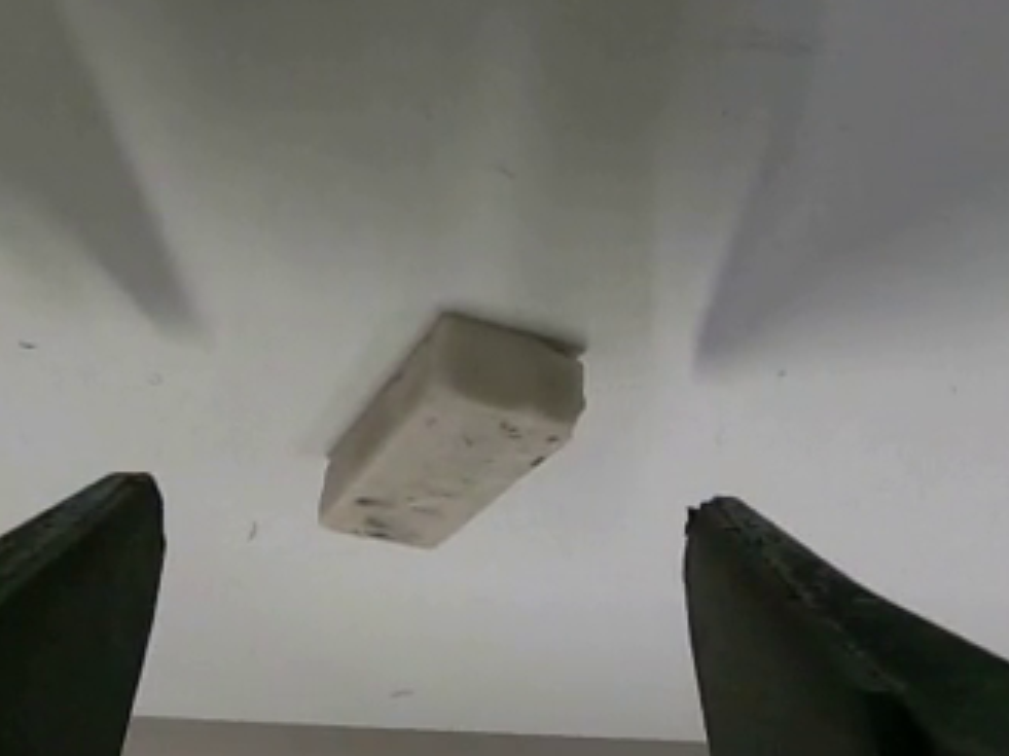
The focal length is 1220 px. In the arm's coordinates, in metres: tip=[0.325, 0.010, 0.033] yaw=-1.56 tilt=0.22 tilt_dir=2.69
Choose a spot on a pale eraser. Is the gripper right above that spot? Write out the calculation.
Pale eraser: at (482, 399)
Spot straight below the gripper: (432, 387)
Gap right in the image ≈ 0.006 m
Gap up in the image ≈ 0.000 m
Image right, in the arm's axes = (cos(yaw), sin(yaw)) = (cos(-1.56), sin(-1.56)) = (0.011, -1.000)
Image up, in the arm's axes = (-sin(yaw), cos(yaw)) = (1.000, 0.011)
Move = gap right × image right + gap up × image up = 0.006 × (0.011, -1.000) + 0.000 × (1.000, 0.011) = (0.000, -0.006) m
Goal = tip + move = (0.325, 0.010) + (0.000, -0.006) = (0.325, 0.004) m
Distance to move = √(0.000² + (-0.006)²) = 0.006 m
Lined up (within 0.02 m)? 0.006 < 0.02, so yes
